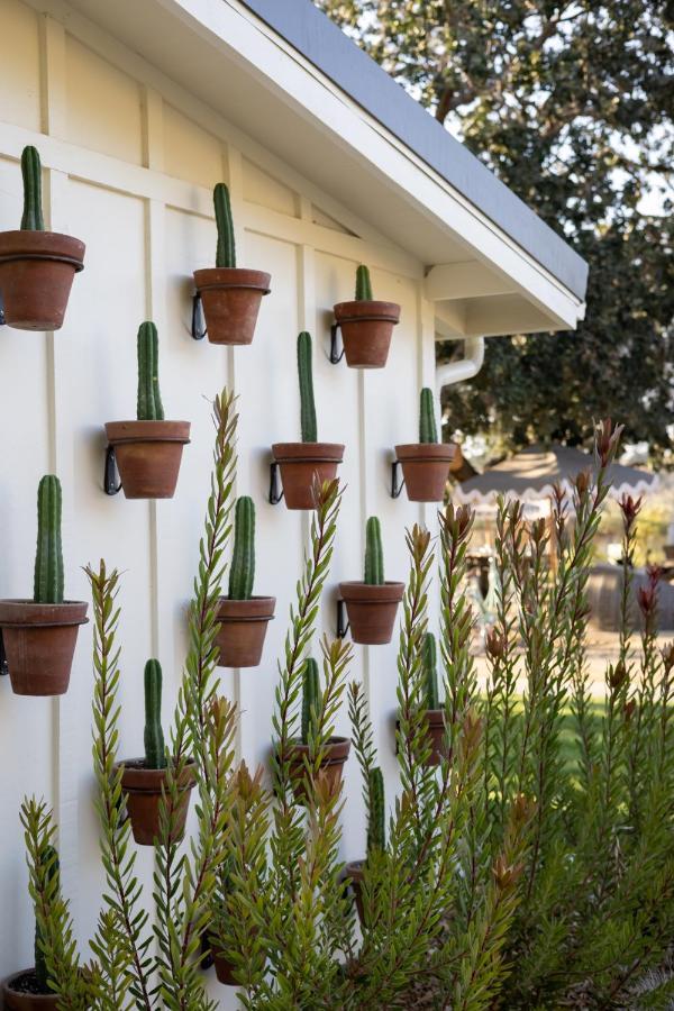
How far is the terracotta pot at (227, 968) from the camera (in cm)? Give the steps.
Endpoints: (217, 953), (230, 986)
Physical span ≈ 8.6 cm
Apparent span = sqrt((230 - 217)^2 + (986 - 953)^2) = 35 px
Focal length ≈ 1150 px
Distance from the camera = focal length * physical span / apparent span = 1150 * 8.6 / 35 = 282.6 cm
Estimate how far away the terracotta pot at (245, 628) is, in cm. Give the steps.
Endpoints: (245, 599), (245, 668)
Physical span ≈ 16.9 cm
Apparent span = 668 - 599 = 69 px
Distance from the camera = focal length * physical span / apparent span = 1150 * 16.9 / 69 = 281.7 cm
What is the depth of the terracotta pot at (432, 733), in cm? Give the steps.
Endpoints: (433, 708), (433, 765)
Physical span ≈ 17.3 cm
Apparent span = 765 - 708 = 57 px
Distance from the camera = focal length * physical span / apparent span = 1150 * 17.3 / 57 = 349.0 cm
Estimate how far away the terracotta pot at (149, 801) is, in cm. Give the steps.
Endpoints: (143, 759), (143, 846)
Physical span ≈ 19.3 cm
Apparent span = 846 - 759 = 87 px
Distance from the camera = focal length * physical span / apparent span = 1150 * 19.3 / 87 = 255.1 cm
